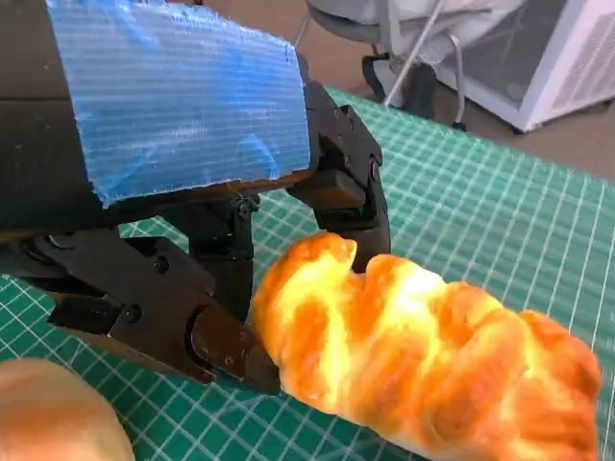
### What depth does the camera see the bread @ (432, 354) at?
A. 10 cm
B. 21 cm
A

### Tell me the depth offset from the surface at (505, 175) to the surface at (516, 47).
A. 317 cm
B. 202 cm
C. 129 cm
D. 82 cm
D

### Out of the surface at (589, 111) and the round bun @ (49, 413), which is closer in?
A. the round bun @ (49, 413)
B. the surface at (589, 111)
A

### What distance separates the surface at (298, 432) from the camera?
A. 14 cm
B. 6 cm
A

